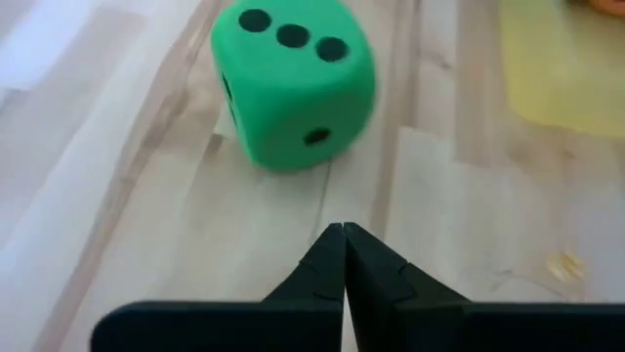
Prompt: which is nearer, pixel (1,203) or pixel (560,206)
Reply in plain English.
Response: In the depth comparison of pixel (1,203) and pixel (560,206), the closer one is pixel (1,203).

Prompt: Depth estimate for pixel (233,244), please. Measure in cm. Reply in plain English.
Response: From where the picture was taken, pixel (233,244) is about 19.5 cm away.

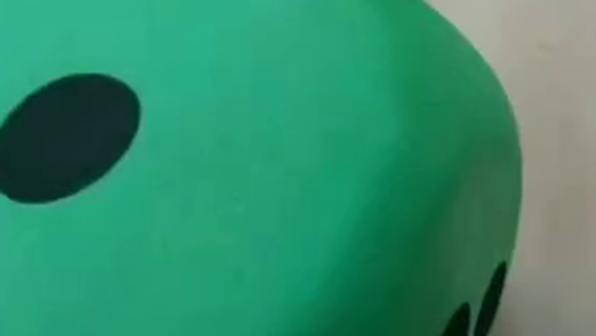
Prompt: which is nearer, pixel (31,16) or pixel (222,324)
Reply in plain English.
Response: In the depth comparison of pixel (31,16) and pixel (222,324), the closer one is pixel (222,324).

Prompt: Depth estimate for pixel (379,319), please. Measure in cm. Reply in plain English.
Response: From where the picture was taken, pixel (379,319) is about 6.8 cm away.

